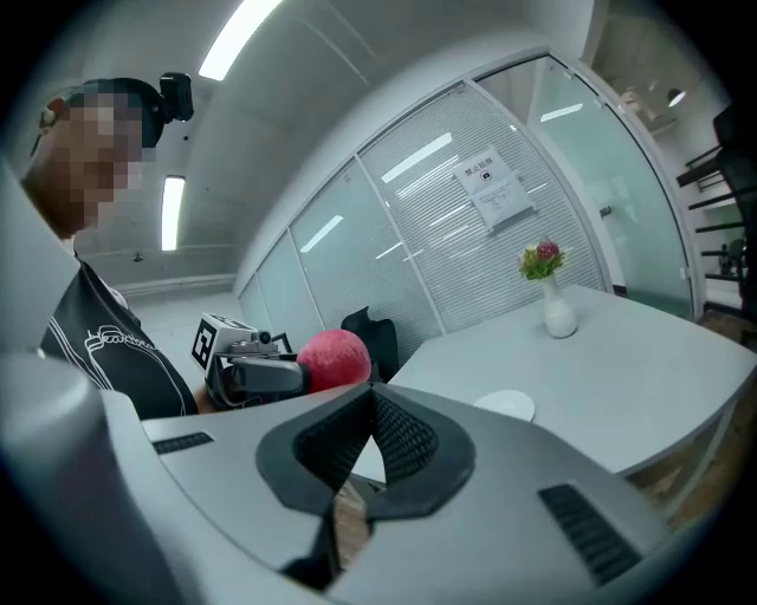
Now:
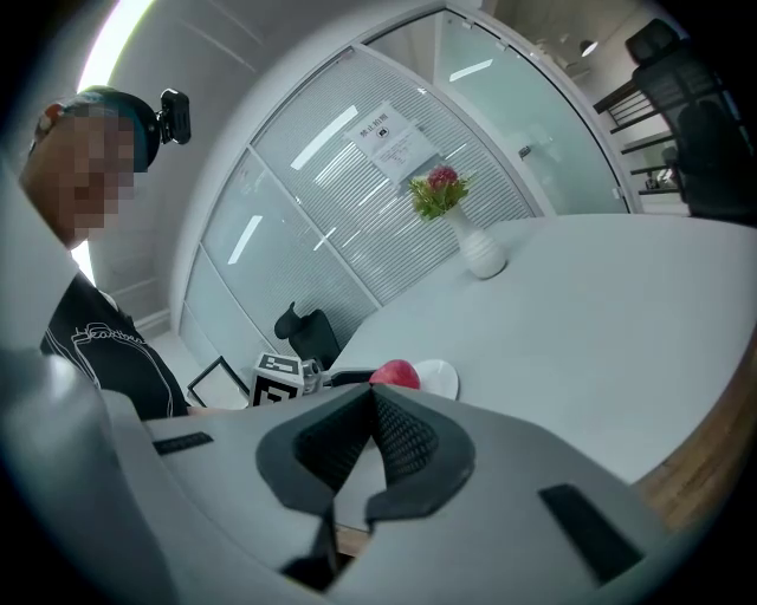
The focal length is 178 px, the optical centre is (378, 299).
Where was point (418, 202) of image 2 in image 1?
[524, 266]
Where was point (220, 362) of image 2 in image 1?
[282, 337]
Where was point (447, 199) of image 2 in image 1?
[548, 268]
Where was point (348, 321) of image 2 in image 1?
[411, 337]
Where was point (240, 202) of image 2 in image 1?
[337, 203]
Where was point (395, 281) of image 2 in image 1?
[466, 313]
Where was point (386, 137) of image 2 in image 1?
[488, 181]
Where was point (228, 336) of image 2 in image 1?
[289, 315]
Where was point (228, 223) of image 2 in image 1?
[321, 218]
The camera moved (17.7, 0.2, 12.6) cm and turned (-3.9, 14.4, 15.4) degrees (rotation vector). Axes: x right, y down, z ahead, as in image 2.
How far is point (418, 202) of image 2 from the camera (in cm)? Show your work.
In image 1: (524, 266)
Lens distortion: too large to triangulate
Depth by eye ≈ 40.6 cm
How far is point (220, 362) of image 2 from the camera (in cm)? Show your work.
In image 1: (282, 337)
Lens distortion: too large to triangulate
Depth by eye ≈ 108.2 cm
